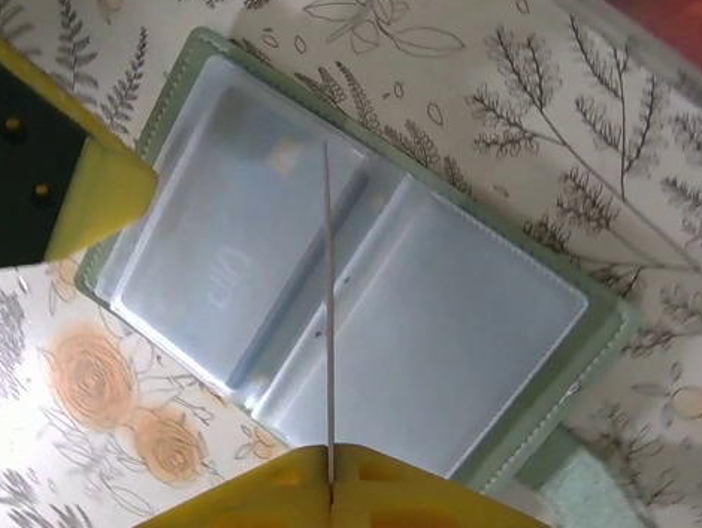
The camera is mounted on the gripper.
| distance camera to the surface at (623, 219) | 162 millimetres |
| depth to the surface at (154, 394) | 216 millimetres |
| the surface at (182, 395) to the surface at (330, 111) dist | 115 millimetres |
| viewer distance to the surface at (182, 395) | 213 millimetres |
